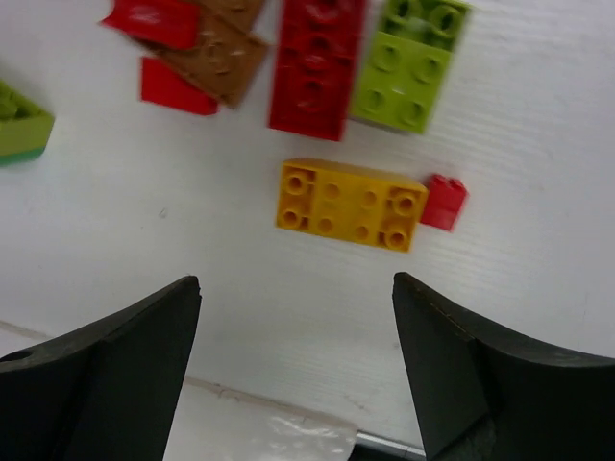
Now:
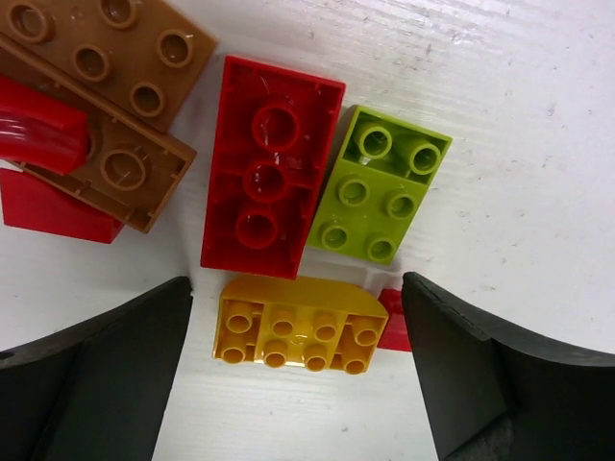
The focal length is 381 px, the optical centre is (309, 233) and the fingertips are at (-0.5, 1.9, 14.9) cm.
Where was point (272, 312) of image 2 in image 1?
[323, 179]
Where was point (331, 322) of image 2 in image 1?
[374, 189]
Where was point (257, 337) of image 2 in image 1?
[310, 203]
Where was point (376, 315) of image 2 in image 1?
[416, 188]
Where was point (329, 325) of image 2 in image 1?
[372, 191]
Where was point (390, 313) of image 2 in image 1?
[431, 191]
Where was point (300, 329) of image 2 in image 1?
[347, 198]
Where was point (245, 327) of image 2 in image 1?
[301, 189]
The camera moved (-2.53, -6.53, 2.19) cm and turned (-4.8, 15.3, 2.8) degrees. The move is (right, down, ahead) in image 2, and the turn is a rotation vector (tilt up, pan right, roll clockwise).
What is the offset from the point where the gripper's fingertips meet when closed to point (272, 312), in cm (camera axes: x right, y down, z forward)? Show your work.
Same point in image 1: (323, 179)
Lens distortion: small
Corrected for the turn = (323, 179) rotated by (4.8, -15.3, -2.8) degrees = (215, 146)
Parallax in y = 146 − 312 = -166 px
Pixels from centre = 146 − 233 = -87 px
Depth = (focal length × move down − pixels from centre × move ahead) ÷ parallax = (381 × (-6.53) − (-87) × 2.19) ÷ (-166) = (-2487.93 − (-190.53)) ÷ (-166) = -2297.4 ÷ (-166) = 13.8 cm
Right of the camera = (x − centre x) × depth ÷ focal length = (272 − 309) × 13.8 ÷ 381 = -1.3 cm
Down from the camera = (y − centre y) × depth ÷ focal length = (312 − 233) × 13.8 ÷ 381 = 2.9 cm
From the fingertips = (right, down, depth) − fingertips = (-1.3, 2.9, 13.8) − (-0.5, 1.9, 14.9) = (-0.8, 1.0, -1.1) cm
Between the fingers? yes
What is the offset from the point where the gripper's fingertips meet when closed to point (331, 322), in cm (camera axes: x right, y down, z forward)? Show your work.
Same point in image 1: (374, 189)
Lens distortion: small
Corrected for the turn = (374, 189) rotated by (4.8, -15.3, -2.8) degrees = (269, 156)
Parallax in y = 156 − 322 = -166 px
Pixels from centre = 156 − 233 = -77 px
Depth = (focal length × move down − pixels from centre × move ahead) ÷ parallax = (381 × (-6.53) − (-77) × 2.19) ÷ (-166) = (-2487.93 − (-168.63)) ÷ (-166) = -2319.3 ÷ (-166) = 14.0 cm
Right of the camera = (x − centre x) × depth ÷ focal length = (331 − 309) × 14.0 ÷ 381 = 0.8 cm
Down from the camera = (y − centre y) × depth ÷ focal length = (322 − 233) × 14.0 ÷ 381 = 3.3 cm
From the fingertips = (right, down, depth) − fingertips = (0.8, 3.3, 14.0) − (-0.5, 1.9, 14.9) = (1.3, 1.4, -0.9) cm
Between the fingers? yes
